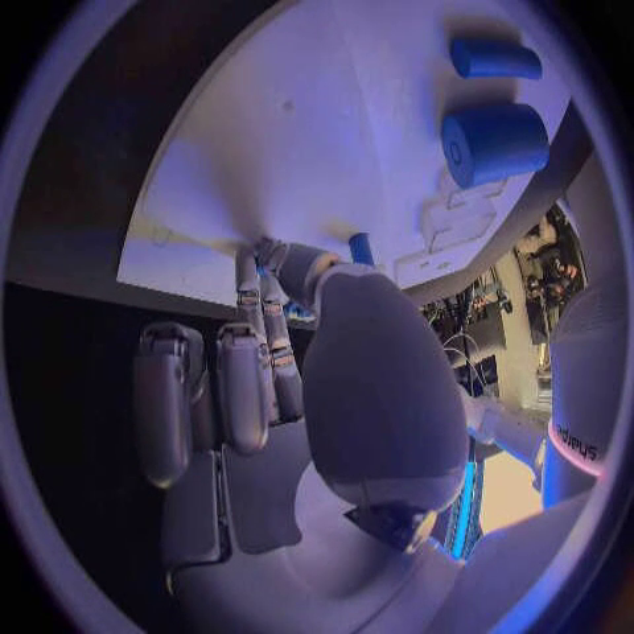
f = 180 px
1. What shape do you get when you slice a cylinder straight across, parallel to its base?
A circle
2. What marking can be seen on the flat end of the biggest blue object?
There is a small ring-shaped mark on its end.
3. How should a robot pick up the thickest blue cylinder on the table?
Grip it gently around its curved side so that it doesn't roll away.
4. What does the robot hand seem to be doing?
It seems to be pinching or handling something small with its fingertips at the white table.
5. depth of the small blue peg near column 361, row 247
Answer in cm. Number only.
12.5
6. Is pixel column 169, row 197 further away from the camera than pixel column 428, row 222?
no
